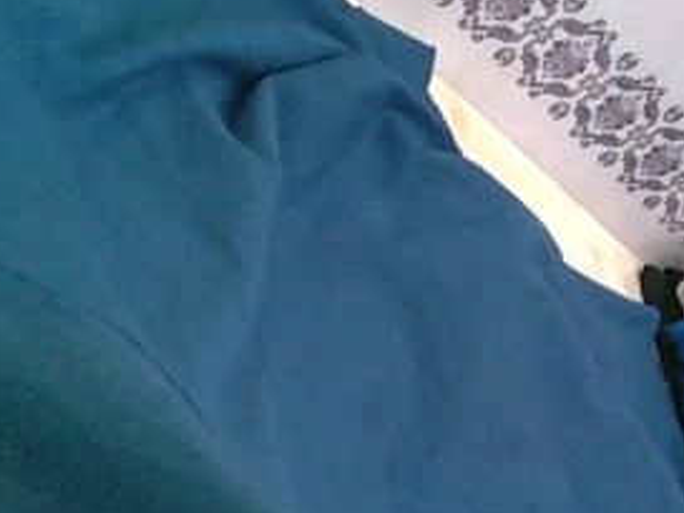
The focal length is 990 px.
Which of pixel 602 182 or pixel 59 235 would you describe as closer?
pixel 59 235

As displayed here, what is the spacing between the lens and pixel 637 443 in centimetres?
50.6

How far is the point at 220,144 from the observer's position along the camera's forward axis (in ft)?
1.271

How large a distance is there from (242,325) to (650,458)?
0.858 ft

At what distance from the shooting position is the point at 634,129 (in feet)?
2.263

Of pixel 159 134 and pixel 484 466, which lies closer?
pixel 159 134

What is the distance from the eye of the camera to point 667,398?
66.1cm

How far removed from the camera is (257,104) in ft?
1.363

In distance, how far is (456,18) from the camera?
2.074 ft

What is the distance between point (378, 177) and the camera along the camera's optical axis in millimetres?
472

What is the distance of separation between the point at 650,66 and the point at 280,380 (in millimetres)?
404

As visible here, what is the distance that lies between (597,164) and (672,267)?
13.0cm

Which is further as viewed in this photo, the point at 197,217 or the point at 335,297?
the point at 335,297

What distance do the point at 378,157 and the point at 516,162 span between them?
238mm

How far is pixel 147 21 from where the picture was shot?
1.278 feet

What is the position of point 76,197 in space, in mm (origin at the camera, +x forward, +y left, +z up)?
(330, 83, 18)

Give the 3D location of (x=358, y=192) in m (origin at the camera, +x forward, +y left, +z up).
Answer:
(0.457, -0.008, 0.028)

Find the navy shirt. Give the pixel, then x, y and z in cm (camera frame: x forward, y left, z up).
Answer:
[182, 242], at (35.5, 5.4, 0.4)
